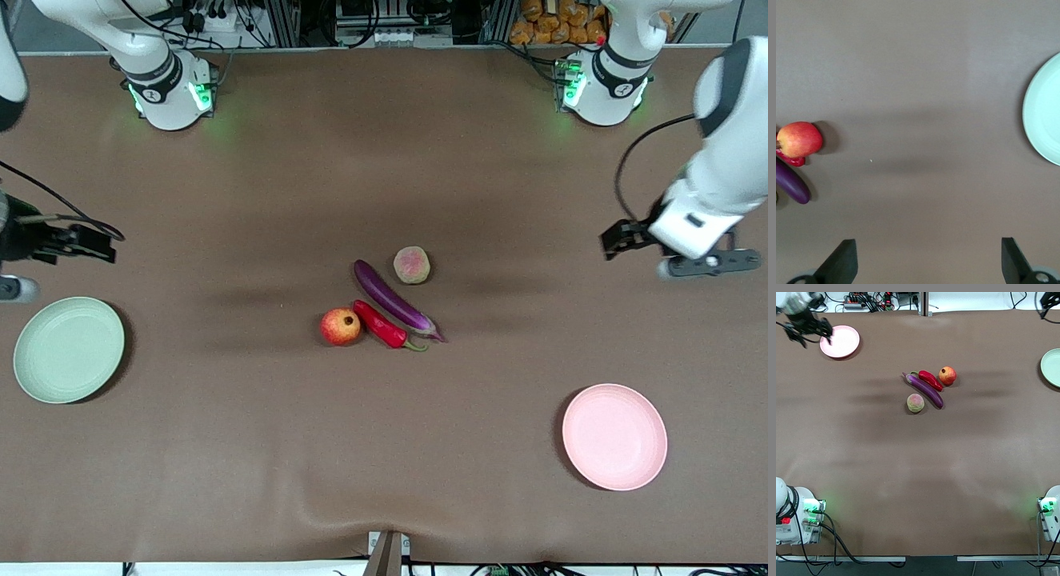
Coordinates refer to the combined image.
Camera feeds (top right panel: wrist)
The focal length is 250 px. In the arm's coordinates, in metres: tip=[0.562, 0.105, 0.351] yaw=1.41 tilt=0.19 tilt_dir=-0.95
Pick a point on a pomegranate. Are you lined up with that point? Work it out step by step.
Pomegranate: at (798, 139)
Where the gripper would land: (961, 140)
Gap right in the picture: about -0.306 m
Gap up in the picture: about 0.011 m
Picture right, in the arm's axes = (cos(yaw), sin(yaw)) = (cos(1.41), sin(1.41)) = (0.160, 0.987)
Picture up, in the arm's axes = (-sin(yaw), cos(yaw)) = (-0.987, 0.160)
Move = gap right * picture right + gap up * picture up = -0.306 * (0.160, 0.987) + 0.011 * (-0.987, 0.160) = (-0.060, -0.300) m
Goal = tip + move = (0.562, 0.105) + (-0.060, -0.300) = (0.502, -0.195) m
Length of the move = sqrt((-0.060)^2 + (-0.300)^2) = 0.306 m
Lined up (within 0.02 m)? 0.306 >= 0.02, so no
